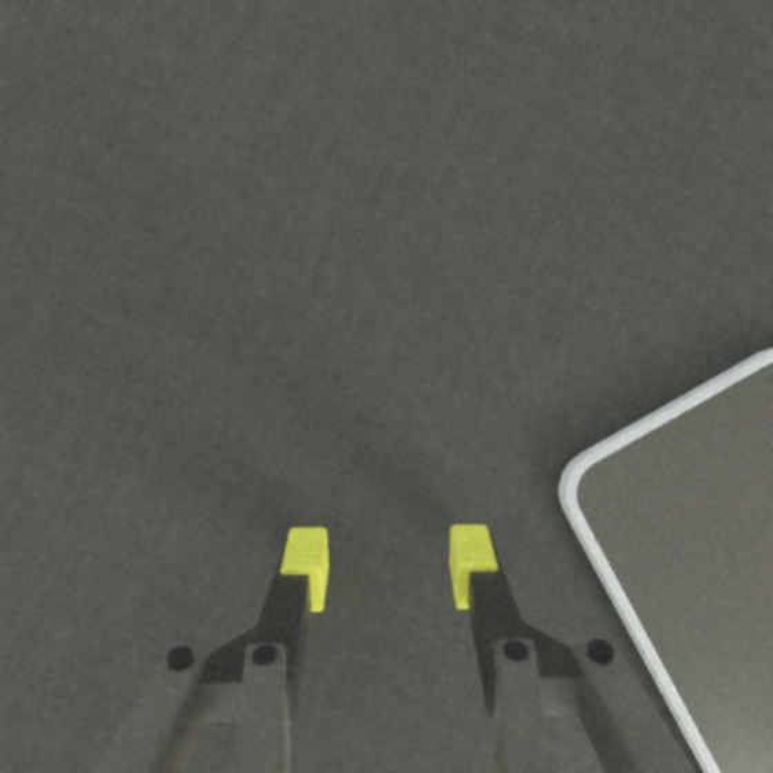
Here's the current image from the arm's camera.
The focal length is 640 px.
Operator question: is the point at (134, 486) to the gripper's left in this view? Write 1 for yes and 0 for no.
1

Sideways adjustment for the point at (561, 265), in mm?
45 right

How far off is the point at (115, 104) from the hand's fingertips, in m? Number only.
0.128

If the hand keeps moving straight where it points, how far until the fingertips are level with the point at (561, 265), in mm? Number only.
37

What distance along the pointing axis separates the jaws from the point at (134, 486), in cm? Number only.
0.8

